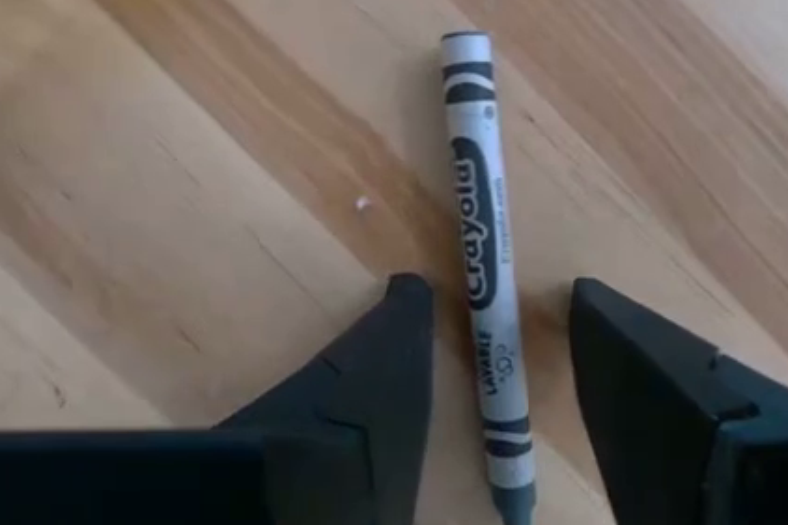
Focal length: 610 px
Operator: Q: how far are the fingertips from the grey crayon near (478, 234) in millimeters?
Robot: 17 millimeters
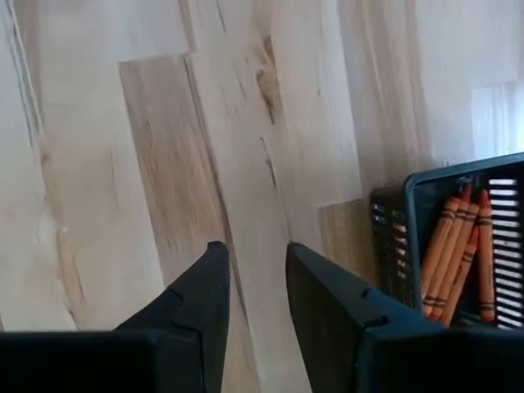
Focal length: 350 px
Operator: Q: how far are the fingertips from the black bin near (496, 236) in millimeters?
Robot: 212 millimeters
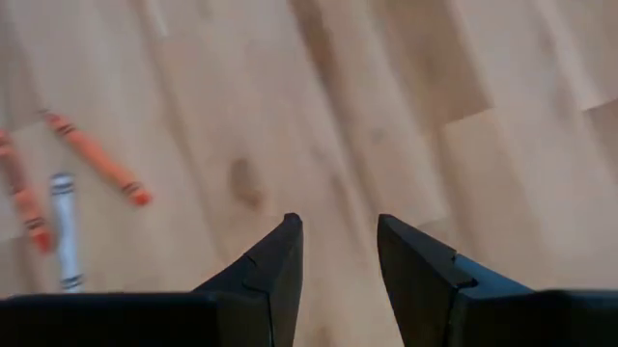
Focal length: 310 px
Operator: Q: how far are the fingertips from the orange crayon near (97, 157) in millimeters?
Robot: 179 millimeters
